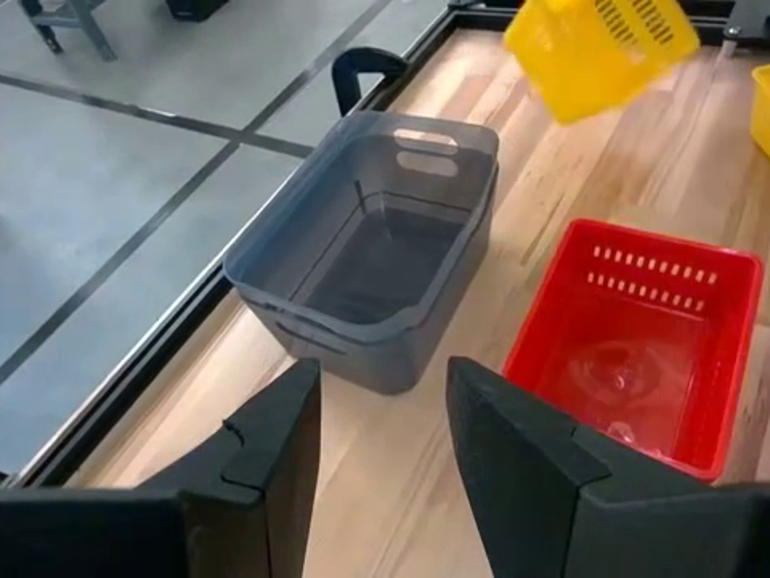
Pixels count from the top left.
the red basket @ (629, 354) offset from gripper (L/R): right 7.4 inches
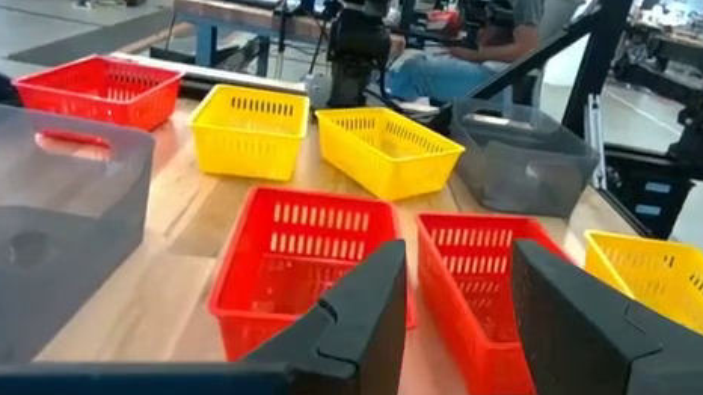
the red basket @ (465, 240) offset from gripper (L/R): right 1.1 inches
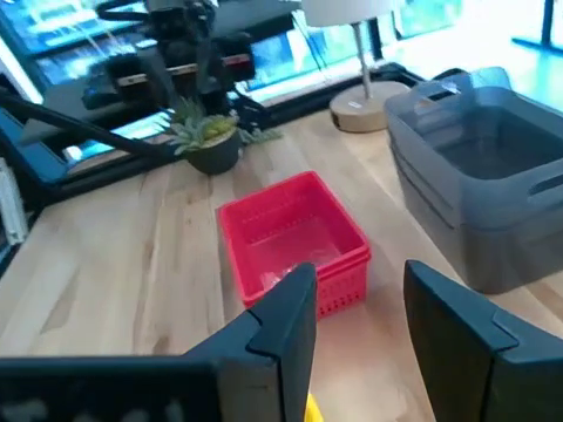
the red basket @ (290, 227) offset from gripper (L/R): left 2.1 inches
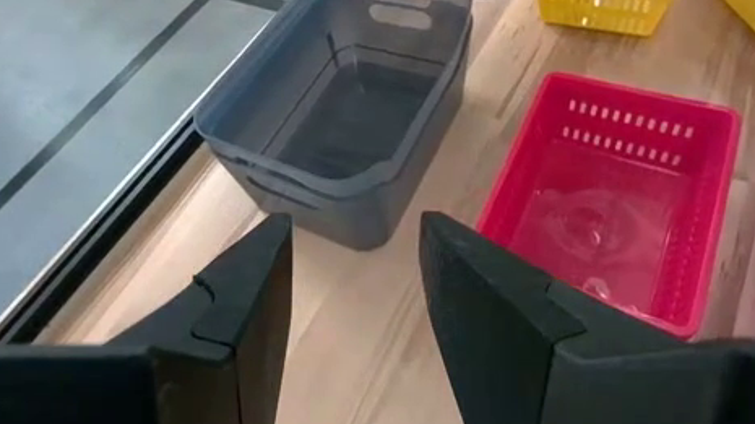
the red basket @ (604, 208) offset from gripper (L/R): right 7.4 inches
